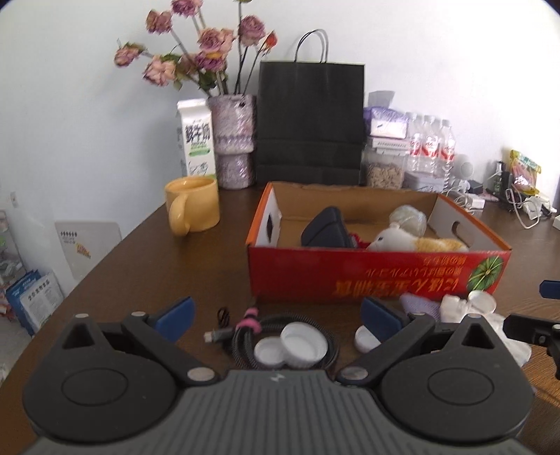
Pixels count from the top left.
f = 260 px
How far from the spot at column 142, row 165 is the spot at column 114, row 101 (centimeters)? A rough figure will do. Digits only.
26
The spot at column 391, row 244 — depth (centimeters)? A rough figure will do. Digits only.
31
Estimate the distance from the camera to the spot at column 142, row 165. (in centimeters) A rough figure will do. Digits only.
76
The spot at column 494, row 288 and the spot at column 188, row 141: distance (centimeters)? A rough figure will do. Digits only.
64
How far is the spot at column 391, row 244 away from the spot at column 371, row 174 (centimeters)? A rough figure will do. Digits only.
35
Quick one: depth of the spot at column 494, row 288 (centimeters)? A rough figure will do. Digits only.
26
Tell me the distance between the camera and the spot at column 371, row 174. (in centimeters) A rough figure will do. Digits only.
61
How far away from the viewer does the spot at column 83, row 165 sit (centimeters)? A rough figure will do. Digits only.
77
